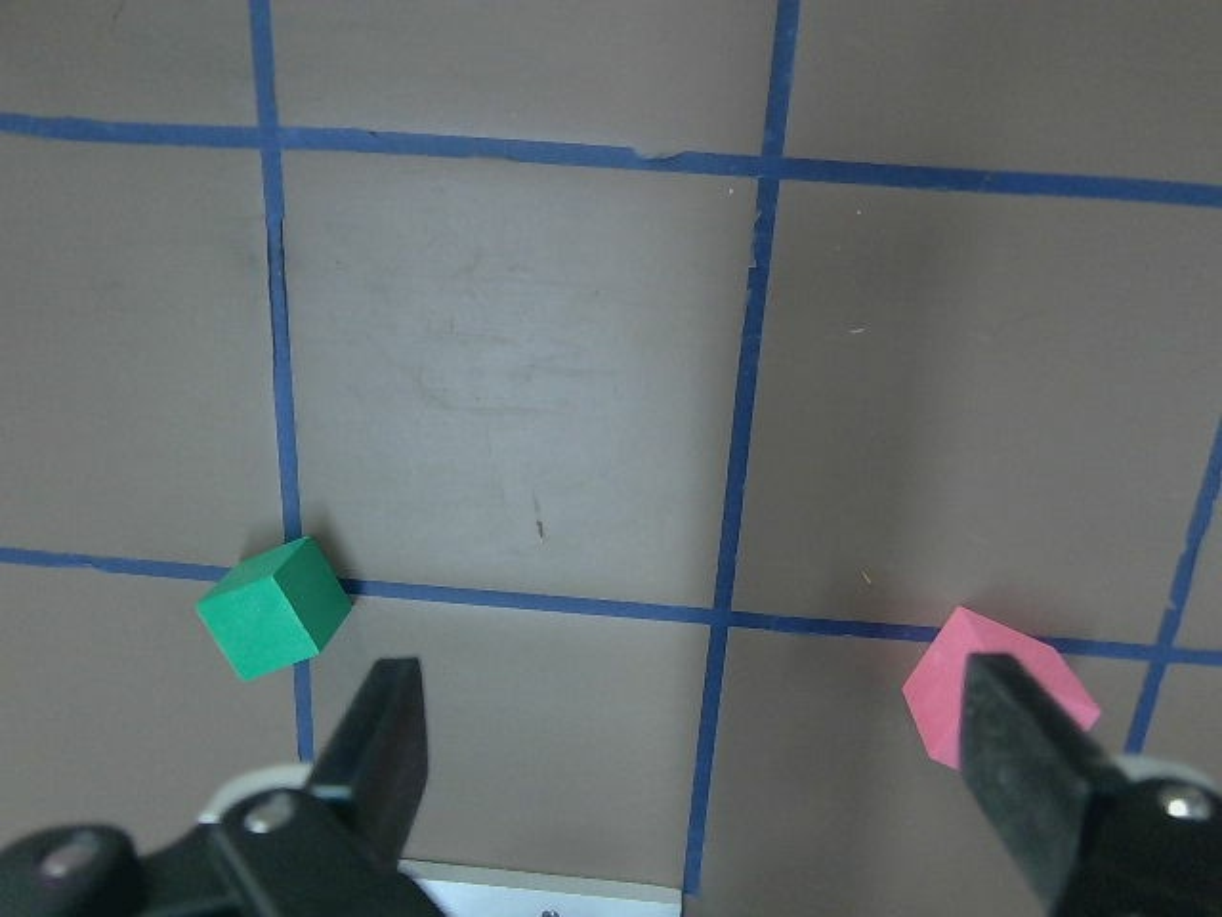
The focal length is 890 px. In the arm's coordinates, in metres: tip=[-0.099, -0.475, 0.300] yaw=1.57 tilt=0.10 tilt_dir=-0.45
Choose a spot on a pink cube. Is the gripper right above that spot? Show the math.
Pink cube: pixel (936, 682)
Where the gripper would land: (689, 354)
Gap right in the picture ≈ 0.129 m
Gap up in the picture ≈ -0.171 m
Picture right, in the arm's axes = (cos(yaw), sin(yaw)) = (cos(1.57), sin(1.57)) = (0.001, 1.000)
Picture up, in the arm's axes = (-sin(yaw), cos(yaw)) = (-1.000, 0.001)
Move = gap right * picture right + gap up * picture up = 0.129 * (0.001, 1.000) + (-0.171) * (-1.000, 0.001) = (0.171, 0.129) m
Target = tip + move = (-0.099, -0.475) + (0.171, 0.129) = (0.072, -0.346) m
Distance to move = sqrt(0.171^2 + 0.129^2) = 0.214 m
Lined up (within 0.02 m)? 0.214 >= 0.02, so no
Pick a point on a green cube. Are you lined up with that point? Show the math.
Green cube: pixel (277, 606)
Where the gripper would land: (689, 354)
Gap right in the picture ≈ -0.209 m
Gap up in the picture ≈ -0.120 m
Picture right, in the arm's axes = (cos(yaw), sin(yaw)) = (cos(1.57), sin(1.57)) = (0.001, 1.000)
Picture up, in the arm's axes = (-sin(yaw), cos(yaw)) = (-1.000, 0.001)
Move = gap right * picture right + gap up * picture up = -0.209 * (0.001, 1.000) + (-0.120) * (-1.000, 0.001) = (0.120, -0.209) m
Target = tip + move = (-0.099, -0.475) + (0.120, -0.209) = (0.021, -0.684) m
Distance to move = sqrt(0.120^2 + (-0.209)^2) = 0.241 m
Lined up (within 0.02 m)? 0.241 >= 0.02, so no
